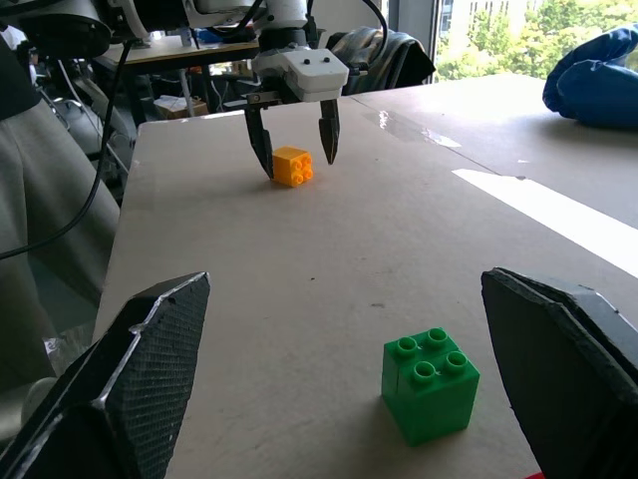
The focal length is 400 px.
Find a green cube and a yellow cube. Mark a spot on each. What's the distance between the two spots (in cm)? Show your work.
Green cube: at (429, 383), depth ≈ 16.3 cm
Yellow cube: at (294, 166), depth ≈ 40.9 cm
Offset in the image plane ≈ 15.3 cm
Depth offset = 40.9 − 16.3 = 24.6 cm
Straight-line distance = √(offset in the image plane² + depth offset²) = √(15.3² + 24.6²) = 29.0 cm
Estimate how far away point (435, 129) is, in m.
0.57
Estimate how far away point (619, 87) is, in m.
0.49
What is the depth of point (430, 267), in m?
0.29
